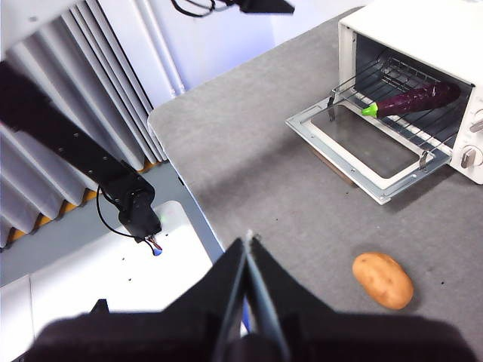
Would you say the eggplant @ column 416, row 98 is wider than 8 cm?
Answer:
No.
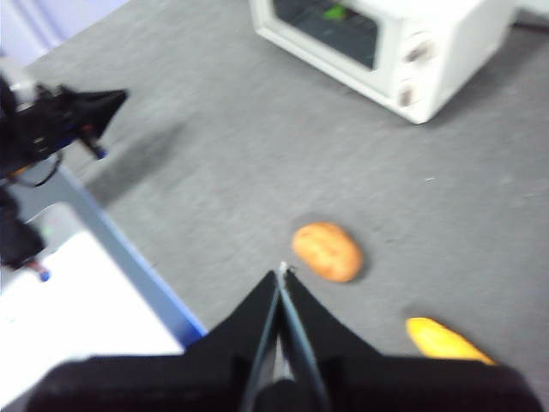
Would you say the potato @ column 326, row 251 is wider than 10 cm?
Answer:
No.
